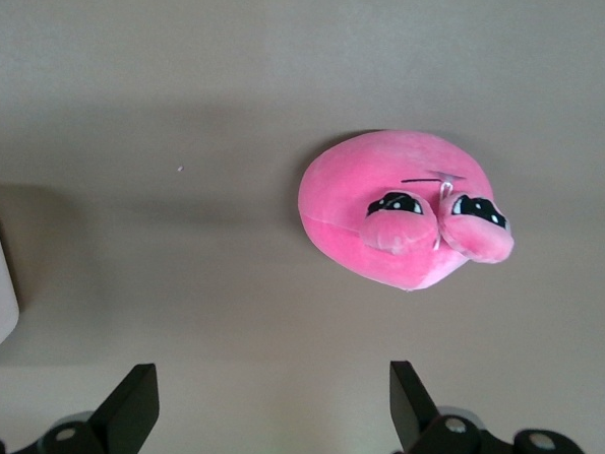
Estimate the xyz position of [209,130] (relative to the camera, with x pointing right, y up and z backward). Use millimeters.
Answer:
(-102, 106, -432)

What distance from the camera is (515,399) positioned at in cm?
57.4

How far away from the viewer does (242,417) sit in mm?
580

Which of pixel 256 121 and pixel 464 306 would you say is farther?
pixel 464 306

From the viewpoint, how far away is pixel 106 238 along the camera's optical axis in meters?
0.475

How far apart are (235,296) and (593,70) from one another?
47.9 cm

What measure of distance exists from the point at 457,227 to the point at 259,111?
245 mm

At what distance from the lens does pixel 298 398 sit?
568mm

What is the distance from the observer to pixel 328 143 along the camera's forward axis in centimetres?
44.0

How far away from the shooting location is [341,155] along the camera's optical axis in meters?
0.369

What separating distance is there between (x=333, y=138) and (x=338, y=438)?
450 millimetres

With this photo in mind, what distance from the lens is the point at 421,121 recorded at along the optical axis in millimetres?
432

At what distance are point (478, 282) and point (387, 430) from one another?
0.270 meters

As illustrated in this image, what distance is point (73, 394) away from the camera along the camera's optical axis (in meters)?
0.560

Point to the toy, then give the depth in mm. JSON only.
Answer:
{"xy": [399, 217], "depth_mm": 277}

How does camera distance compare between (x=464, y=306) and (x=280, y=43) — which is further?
(x=464, y=306)

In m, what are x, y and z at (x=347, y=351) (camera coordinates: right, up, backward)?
(0.061, -0.171, -0.540)

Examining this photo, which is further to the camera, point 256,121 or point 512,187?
point 512,187
